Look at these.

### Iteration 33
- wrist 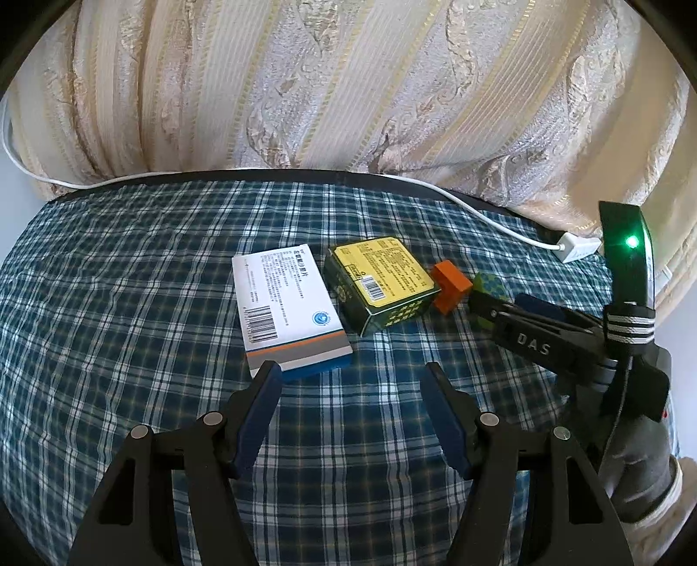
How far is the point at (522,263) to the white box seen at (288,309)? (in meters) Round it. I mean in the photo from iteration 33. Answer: The distance is about 0.30 meters.

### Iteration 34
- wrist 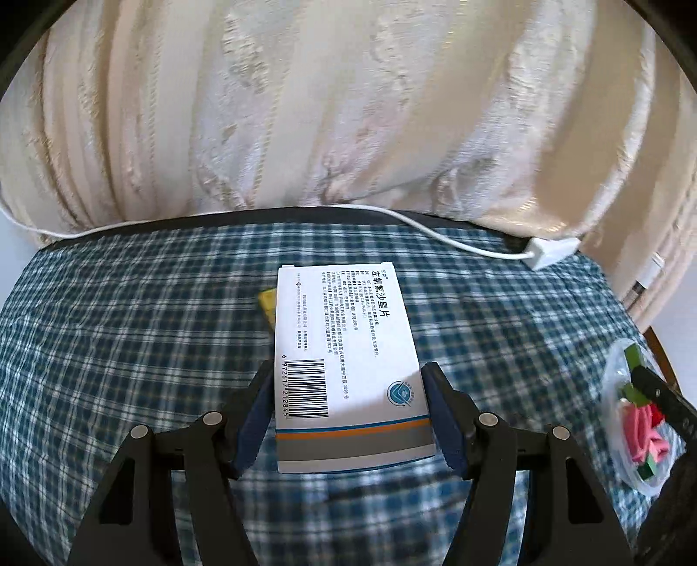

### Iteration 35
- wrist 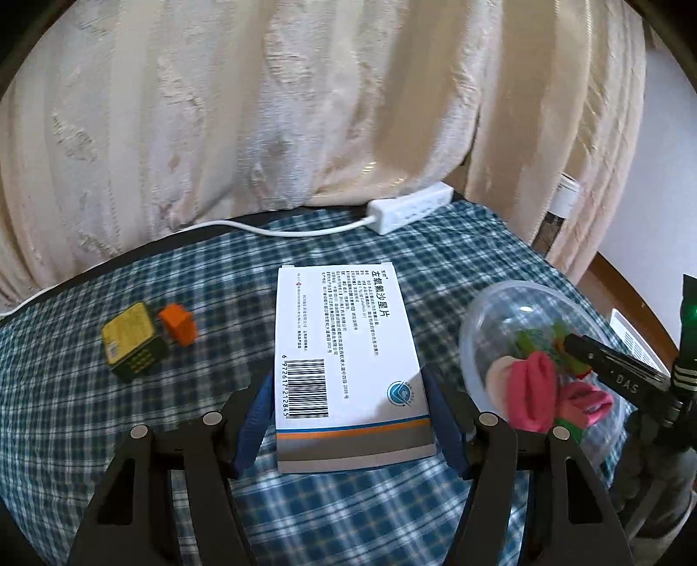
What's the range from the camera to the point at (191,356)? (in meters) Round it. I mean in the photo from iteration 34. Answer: It's about 0.20 meters away.
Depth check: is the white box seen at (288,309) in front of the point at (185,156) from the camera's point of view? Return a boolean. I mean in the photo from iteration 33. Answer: True
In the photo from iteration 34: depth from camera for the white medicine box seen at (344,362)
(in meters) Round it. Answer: I'd estimate 0.11 meters.
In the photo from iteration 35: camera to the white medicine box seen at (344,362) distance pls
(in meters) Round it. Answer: The depth is 0.11 meters.
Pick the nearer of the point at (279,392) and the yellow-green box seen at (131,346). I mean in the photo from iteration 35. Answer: It looks like the point at (279,392) is nearer.
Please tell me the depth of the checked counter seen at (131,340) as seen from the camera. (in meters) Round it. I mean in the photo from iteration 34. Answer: The depth is 0.19 meters.
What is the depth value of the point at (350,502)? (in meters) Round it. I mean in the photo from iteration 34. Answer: Close to 0.13 meters.
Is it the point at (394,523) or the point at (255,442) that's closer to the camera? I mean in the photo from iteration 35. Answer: That's the point at (255,442).
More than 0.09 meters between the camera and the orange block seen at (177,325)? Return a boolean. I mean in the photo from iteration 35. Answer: True
